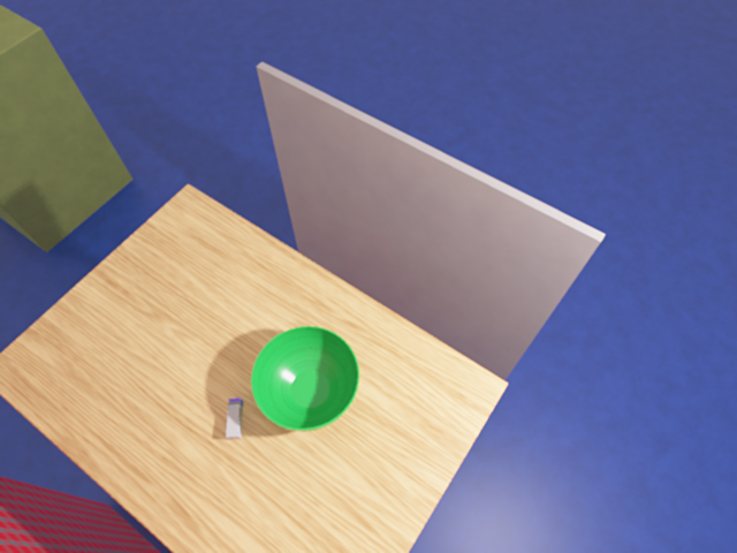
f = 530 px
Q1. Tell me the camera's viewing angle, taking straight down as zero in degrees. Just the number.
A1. 29

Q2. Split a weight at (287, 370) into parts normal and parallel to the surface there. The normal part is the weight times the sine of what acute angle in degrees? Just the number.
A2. 55

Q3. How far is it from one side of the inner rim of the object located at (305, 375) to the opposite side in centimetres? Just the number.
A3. 18.2

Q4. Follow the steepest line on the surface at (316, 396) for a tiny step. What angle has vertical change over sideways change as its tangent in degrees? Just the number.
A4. 0

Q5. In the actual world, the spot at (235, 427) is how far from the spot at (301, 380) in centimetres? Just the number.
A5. 14.2

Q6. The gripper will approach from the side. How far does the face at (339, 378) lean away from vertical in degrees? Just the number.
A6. 53

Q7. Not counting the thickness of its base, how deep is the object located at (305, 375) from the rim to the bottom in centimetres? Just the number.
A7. 7.4

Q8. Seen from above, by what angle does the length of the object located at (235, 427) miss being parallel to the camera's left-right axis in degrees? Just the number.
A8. 87

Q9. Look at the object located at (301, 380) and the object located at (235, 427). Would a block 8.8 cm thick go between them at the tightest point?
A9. No.

